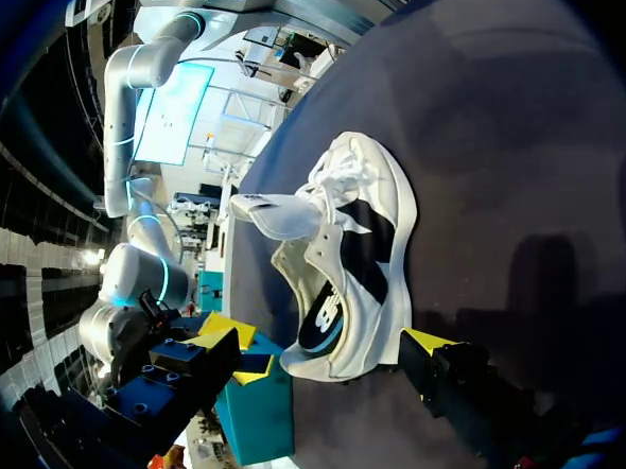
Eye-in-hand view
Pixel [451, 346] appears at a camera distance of 0.07 m.
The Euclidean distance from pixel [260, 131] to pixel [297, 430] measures 3.96 m.
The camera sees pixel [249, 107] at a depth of 3.06 m.
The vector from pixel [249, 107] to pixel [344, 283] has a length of 3.69 m.
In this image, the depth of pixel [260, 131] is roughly 3.51 m.
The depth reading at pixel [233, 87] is 2.83 m.
